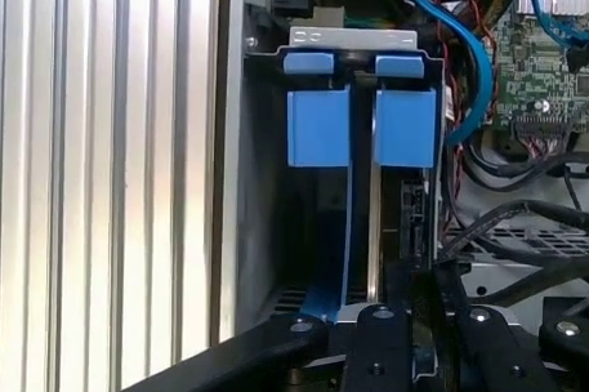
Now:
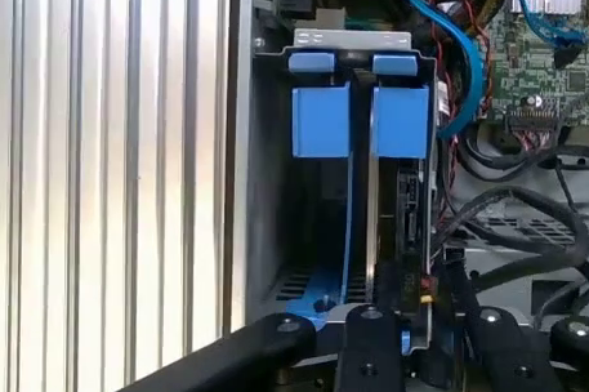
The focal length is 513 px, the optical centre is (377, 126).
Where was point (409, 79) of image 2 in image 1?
[415, 81]
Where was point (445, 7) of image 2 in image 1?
[449, 6]
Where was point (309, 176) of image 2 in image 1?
[305, 188]
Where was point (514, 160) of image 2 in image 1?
[522, 168]
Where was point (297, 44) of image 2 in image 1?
[293, 43]
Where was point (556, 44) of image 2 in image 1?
[569, 45]
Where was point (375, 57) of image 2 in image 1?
[378, 58]
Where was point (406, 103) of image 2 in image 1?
[412, 108]
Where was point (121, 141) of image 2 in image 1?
[107, 147]
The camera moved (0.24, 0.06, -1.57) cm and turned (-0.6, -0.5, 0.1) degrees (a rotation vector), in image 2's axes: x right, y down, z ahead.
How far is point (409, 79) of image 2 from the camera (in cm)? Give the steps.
In image 1: (415, 81)
Lens distortion: small
Without the rotation = (415, 81) rotated by (0.6, 0.5, -0.1) degrees = (419, 75)
Parallax in x = 419 - 409 = 10 px
Pixels from centre = 419 - 377 = 42 px
Depth = (focal length · move right - pixels from centre · move ahead) / parallax = (513 · 0.24 - 42 · (-1.57)) / 10 = (123.12 - (-65.94)) / 10 = 189.06 / 10 = 18.9 cm
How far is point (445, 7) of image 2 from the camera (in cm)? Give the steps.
In image 1: (449, 6)
Lens distortion: small
Without the rotation = (449, 6) rotated by (0.6, 0.5, -0.1) degrees = (454, 0)
Parallax in x = 454 - 445 = 9 px, too small to triangulate
Depth by eye ≈ 28.5 cm
